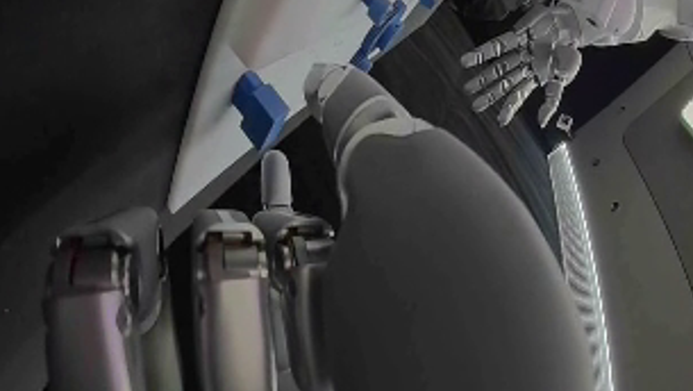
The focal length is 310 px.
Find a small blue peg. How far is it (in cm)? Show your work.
Position in the image: (257, 107)
Edge pixels: (242, 125), (275, 92)
Size in pixels = sqrt((275 - 242)^2 + (125 - 92)^2) = 47 px
Actual size ≈ 2.2 cm
Depth = focal length * actual size / size in pixels = 310 * 2.2 / 47 = 14.5 cm
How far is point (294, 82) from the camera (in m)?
0.21
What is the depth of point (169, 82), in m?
0.10
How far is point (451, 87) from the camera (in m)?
1.65
